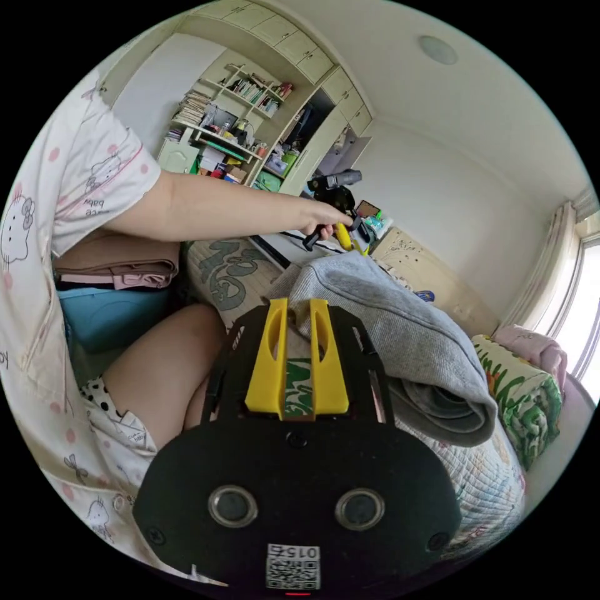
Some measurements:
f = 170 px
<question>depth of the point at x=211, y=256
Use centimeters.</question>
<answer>39.9</answer>
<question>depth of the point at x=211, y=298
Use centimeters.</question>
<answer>39.5</answer>
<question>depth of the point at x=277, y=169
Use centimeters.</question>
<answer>255.8</answer>
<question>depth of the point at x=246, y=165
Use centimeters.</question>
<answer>233.1</answer>
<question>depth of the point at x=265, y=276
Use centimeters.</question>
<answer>34.1</answer>
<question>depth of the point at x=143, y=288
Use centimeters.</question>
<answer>39.3</answer>
